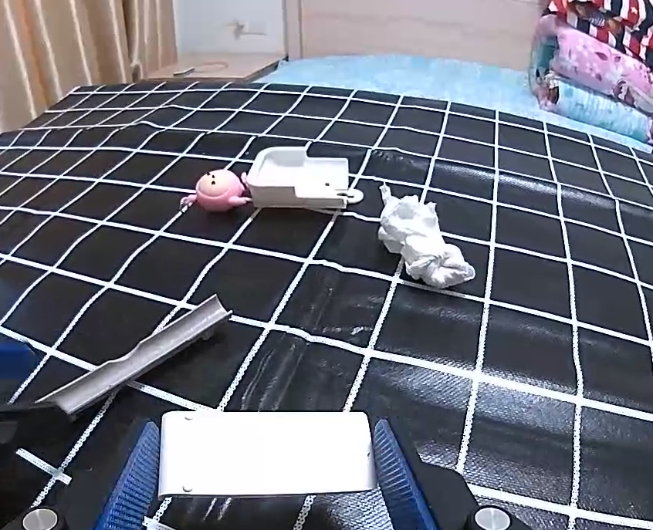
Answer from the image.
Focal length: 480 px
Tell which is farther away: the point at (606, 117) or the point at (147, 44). the point at (147, 44)
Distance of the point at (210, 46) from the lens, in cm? 207 centimetres
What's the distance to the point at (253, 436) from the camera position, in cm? 11 centimetres
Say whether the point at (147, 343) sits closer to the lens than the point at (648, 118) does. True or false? true
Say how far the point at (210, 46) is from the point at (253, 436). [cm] 231 centimetres
